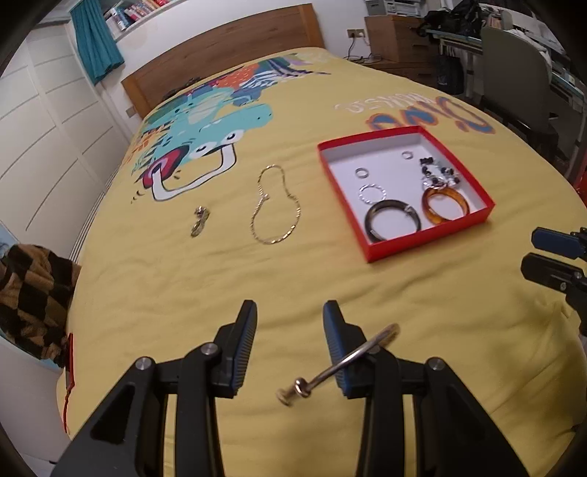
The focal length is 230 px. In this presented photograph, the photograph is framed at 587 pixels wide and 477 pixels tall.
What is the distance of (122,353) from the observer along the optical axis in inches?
10.40

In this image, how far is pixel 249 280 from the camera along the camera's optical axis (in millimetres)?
280

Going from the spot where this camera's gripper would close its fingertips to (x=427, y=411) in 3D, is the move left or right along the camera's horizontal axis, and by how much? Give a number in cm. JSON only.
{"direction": "right", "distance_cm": 4.5}

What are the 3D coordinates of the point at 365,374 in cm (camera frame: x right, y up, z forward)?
(2.7, -4.6, 6.9)

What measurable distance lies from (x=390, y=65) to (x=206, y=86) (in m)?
1.327

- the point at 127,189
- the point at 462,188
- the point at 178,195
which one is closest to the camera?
the point at 462,188

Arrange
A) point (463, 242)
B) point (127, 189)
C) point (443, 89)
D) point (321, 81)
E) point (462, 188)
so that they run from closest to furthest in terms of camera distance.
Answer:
point (463, 242) < point (462, 188) < point (127, 189) < point (321, 81) < point (443, 89)

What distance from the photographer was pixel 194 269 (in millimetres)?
317

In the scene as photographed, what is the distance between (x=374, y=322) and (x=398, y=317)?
2.6 centimetres

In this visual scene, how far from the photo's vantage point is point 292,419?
6.97 inches

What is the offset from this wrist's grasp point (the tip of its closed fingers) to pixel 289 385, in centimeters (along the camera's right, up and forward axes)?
(-0.1, -10.6, 6.9)

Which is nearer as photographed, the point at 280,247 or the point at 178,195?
the point at 280,247

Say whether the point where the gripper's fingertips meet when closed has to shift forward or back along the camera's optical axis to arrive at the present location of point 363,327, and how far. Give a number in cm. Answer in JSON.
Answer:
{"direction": "forward", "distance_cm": 7.9}

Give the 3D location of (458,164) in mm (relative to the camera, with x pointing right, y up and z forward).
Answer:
(255, 127, 257)

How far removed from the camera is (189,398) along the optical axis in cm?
5.2

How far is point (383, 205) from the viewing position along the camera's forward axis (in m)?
0.281

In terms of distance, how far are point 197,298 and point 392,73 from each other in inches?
74.49

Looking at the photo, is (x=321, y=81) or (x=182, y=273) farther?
(x=321, y=81)

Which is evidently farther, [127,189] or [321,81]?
[321,81]

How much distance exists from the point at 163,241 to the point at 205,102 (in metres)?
0.979

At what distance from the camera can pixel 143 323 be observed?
0.938 feet

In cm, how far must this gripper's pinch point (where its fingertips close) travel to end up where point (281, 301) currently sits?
12.5

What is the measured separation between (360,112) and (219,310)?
0.509 m

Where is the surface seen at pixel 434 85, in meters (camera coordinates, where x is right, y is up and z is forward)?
(1.223, 1.375, 1.237)

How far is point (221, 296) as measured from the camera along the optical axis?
0.917 ft

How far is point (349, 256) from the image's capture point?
25.8cm

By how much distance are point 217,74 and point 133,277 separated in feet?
4.723
